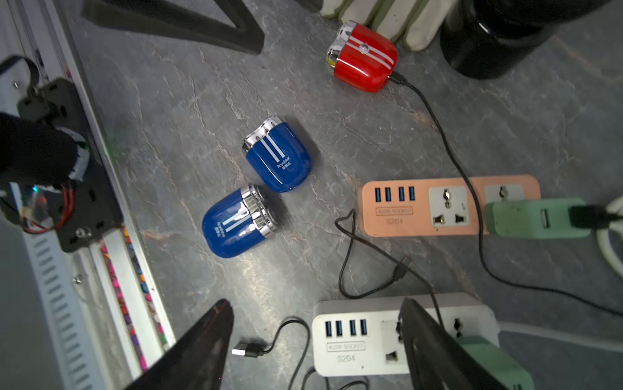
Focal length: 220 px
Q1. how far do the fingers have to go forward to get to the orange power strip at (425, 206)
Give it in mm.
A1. Roughly 114 mm ahead of the tips.

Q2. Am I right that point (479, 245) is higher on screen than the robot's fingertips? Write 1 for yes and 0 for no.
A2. 1.

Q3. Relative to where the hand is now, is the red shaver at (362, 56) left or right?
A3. Easy: right.

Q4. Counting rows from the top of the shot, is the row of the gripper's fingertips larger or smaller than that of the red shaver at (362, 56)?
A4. The row number is larger for the gripper's fingertips.

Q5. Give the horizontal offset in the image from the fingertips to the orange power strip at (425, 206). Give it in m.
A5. 0.103 m right, more or less.

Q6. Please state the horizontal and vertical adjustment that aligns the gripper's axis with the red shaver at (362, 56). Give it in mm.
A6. It's 48 mm right and 102 mm up.

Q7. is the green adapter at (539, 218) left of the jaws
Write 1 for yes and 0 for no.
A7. 0

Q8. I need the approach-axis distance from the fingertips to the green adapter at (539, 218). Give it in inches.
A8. 2.7 in or so.

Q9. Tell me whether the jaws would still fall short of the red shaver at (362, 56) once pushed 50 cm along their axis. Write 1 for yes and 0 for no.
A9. 0

